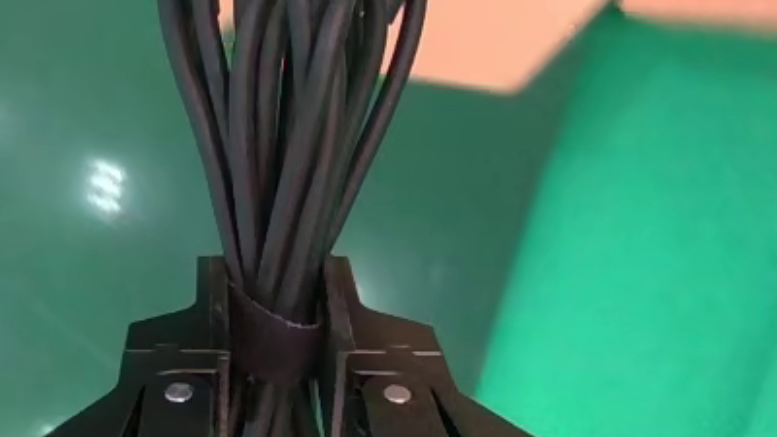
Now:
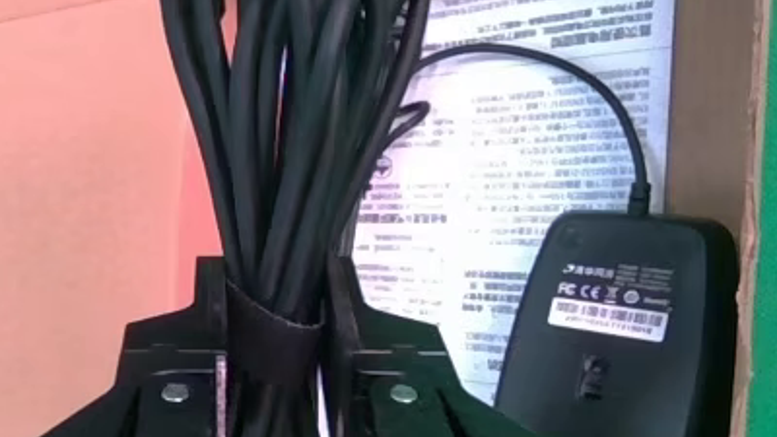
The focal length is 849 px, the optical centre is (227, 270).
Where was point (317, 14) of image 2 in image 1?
moved
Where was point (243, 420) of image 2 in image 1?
moved
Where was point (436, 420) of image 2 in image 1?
on the gripper
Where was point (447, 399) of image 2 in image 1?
on the gripper
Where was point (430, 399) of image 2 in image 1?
on the gripper
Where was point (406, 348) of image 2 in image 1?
on the gripper
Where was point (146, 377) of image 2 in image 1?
on the gripper
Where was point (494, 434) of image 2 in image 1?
on the gripper
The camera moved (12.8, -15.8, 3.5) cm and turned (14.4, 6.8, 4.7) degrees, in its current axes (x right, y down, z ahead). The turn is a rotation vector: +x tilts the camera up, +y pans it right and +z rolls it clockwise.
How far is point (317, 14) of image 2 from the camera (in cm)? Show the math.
Same point in image 1: it moved, so can't triangulate
Estimated depth ≈ 13.8 cm
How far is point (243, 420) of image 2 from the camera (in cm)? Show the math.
Same point in image 1: it moved, so can't triangulate
Estimated depth ≈ 15.4 cm
